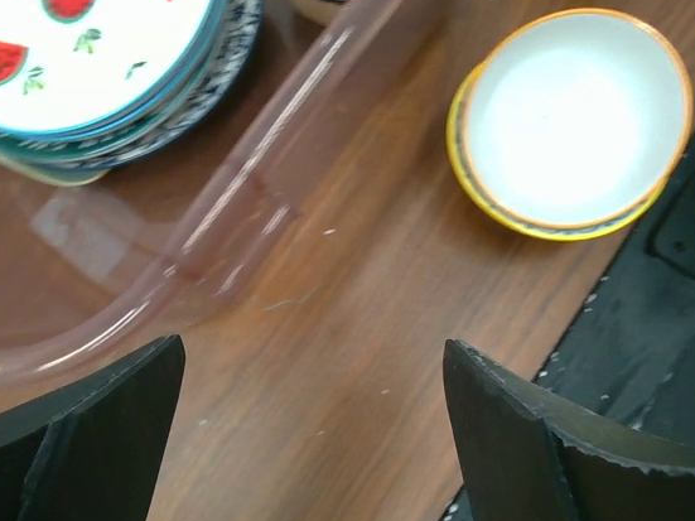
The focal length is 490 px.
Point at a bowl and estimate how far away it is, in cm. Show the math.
Pixel: (573, 116)
Edge pixels: (490, 54), (658, 188)
Size in the image = √((658 - 490)² + (188 - 54)²) = 215 px
Real size ≈ 11.2 cm
Distance from the camera = focal length × real size / size in the image = 490 × 11.2 / 215 = 25.5 cm
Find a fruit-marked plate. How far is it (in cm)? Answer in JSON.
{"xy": [43, 47], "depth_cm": 30.1}
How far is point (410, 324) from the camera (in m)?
0.320
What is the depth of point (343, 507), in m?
0.306
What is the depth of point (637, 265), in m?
0.309
